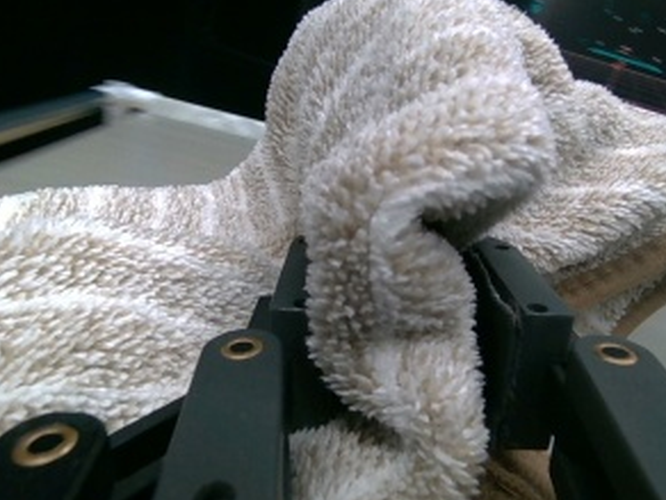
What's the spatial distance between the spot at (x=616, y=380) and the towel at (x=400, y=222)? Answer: approximately 3.6 cm
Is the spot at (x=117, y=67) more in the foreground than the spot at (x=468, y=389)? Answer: no
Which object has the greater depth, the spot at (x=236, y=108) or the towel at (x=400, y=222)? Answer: the spot at (x=236, y=108)
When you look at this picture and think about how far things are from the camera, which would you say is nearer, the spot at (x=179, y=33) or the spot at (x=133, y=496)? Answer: the spot at (x=133, y=496)
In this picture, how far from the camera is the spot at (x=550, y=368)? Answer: approximately 7.5 cm
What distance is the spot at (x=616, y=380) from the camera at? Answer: approximately 6.4 cm
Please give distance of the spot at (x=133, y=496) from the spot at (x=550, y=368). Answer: approximately 6.1 cm
